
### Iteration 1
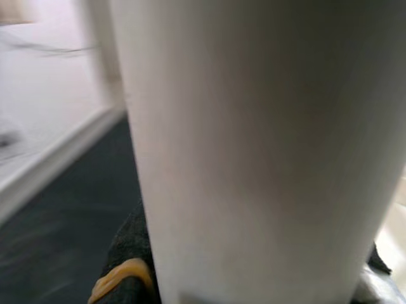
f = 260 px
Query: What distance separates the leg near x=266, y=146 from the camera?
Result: About 1.8 inches.
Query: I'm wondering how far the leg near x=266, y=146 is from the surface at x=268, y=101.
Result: About 0.3 inches.
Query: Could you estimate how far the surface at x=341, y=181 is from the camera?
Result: About 2.0 inches.
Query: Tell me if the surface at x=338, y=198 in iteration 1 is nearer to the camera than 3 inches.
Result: Yep.

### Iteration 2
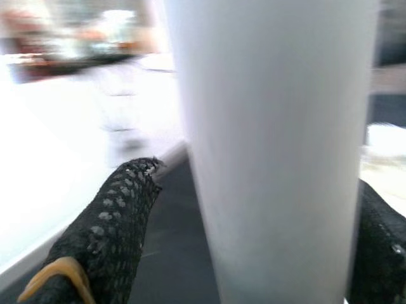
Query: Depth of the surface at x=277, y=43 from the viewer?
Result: About 1.4 inches.

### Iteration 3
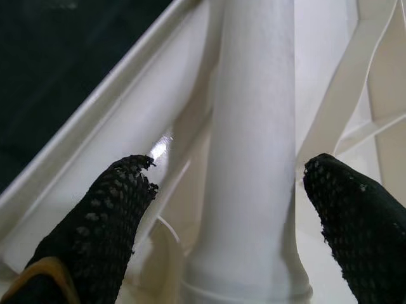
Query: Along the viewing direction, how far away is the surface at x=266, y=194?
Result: About 3.3 inches.
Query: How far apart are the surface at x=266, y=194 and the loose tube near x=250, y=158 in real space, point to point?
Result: About 0.5 inches.

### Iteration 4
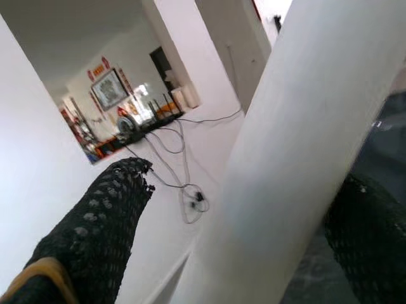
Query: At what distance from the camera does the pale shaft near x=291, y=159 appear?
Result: About 2.7 inches.
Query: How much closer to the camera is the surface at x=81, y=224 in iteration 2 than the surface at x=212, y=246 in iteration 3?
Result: 1.0 inches.
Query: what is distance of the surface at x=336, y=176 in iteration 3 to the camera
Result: About 3.3 inches.
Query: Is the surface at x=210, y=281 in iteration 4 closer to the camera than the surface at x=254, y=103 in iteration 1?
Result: Nope.
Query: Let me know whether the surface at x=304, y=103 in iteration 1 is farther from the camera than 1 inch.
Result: Yep.
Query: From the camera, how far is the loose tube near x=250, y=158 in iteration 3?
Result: About 3.4 inches.
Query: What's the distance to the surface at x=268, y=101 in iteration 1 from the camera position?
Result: About 1.6 inches.
